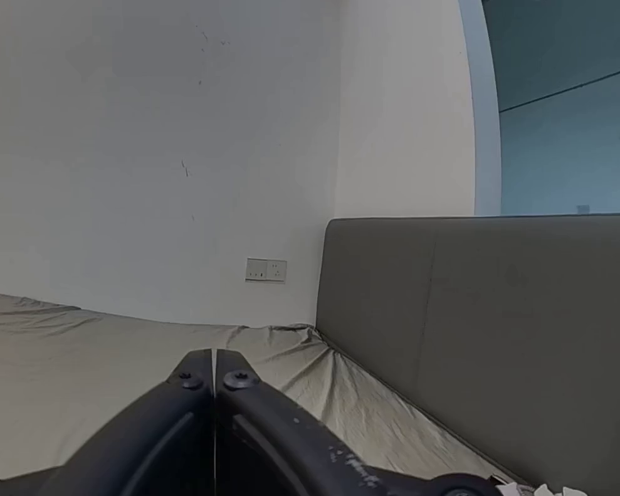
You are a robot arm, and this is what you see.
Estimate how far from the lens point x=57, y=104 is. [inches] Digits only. 45.5
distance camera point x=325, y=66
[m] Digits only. 1.602
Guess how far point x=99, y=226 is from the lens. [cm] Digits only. 127.9
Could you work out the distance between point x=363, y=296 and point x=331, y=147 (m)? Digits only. 0.758
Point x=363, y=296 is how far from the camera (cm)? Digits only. 122.2
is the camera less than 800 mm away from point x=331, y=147 No
